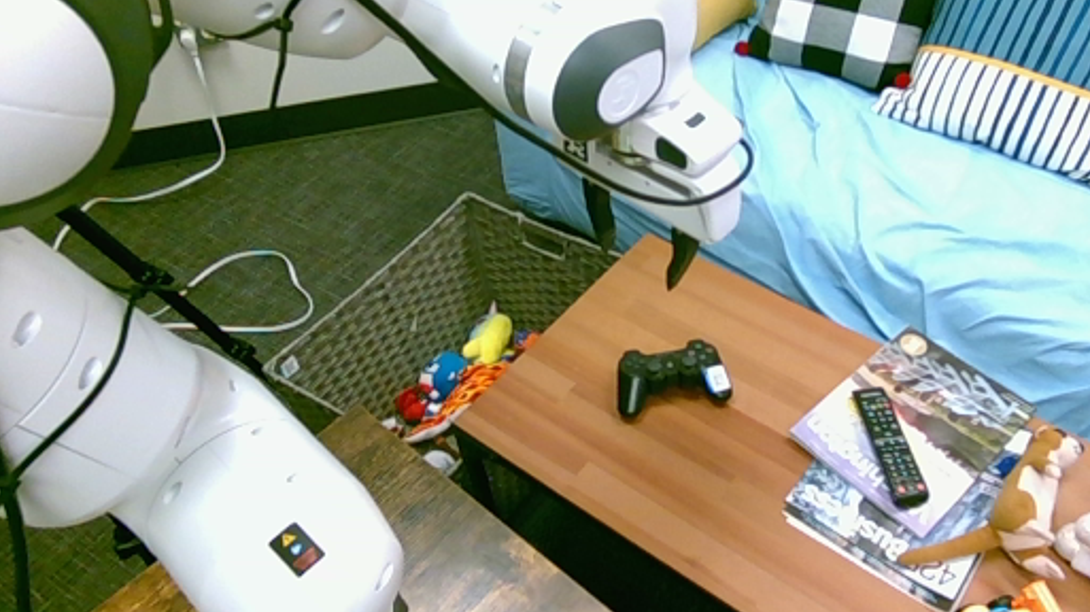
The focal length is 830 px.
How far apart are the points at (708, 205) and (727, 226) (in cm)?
3.8
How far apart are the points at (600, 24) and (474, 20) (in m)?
0.096
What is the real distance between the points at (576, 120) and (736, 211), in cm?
20.2
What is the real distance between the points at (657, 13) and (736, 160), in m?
0.153
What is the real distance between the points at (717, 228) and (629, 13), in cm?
20.6
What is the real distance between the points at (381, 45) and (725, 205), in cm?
36.0
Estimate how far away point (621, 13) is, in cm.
57.6
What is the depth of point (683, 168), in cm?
67.7
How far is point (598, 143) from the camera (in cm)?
76.2
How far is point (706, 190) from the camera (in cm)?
68.5
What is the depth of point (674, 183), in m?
0.722
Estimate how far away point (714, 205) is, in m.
0.695
